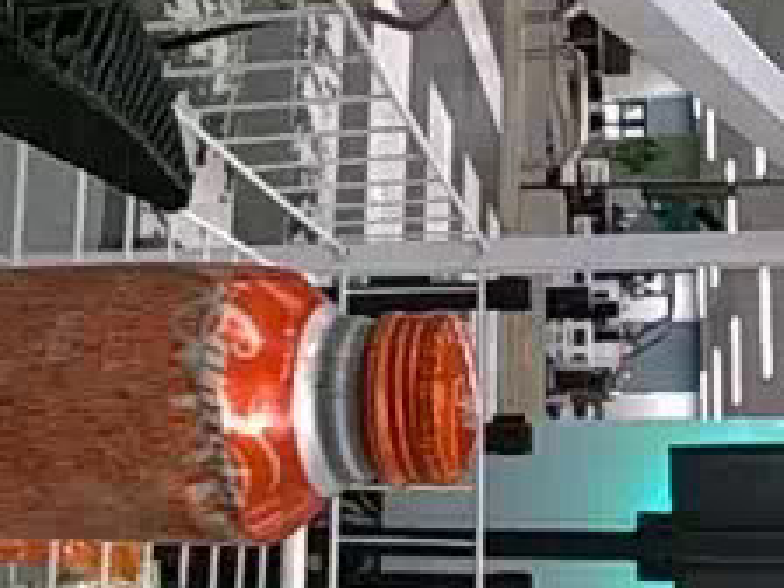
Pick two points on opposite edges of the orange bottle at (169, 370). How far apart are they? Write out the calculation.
Actual size ≈ 6.0 cm
Endpoints: (169, 264), (169, 540)
Apparent size = 540 - 264 = 276 px
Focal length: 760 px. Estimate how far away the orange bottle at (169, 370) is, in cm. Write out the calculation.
Distance from the camera = focal length · actual size / apparent size = 760 · 6.0 / 276 = 16.5 cm
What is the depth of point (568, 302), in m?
8.053
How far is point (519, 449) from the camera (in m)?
1.531
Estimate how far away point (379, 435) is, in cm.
15.4
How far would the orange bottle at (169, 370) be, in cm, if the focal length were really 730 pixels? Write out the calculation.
Distance from the camera = focal length · actual size / apparent size = 730 · 6.0 / 276 = 15.9 cm
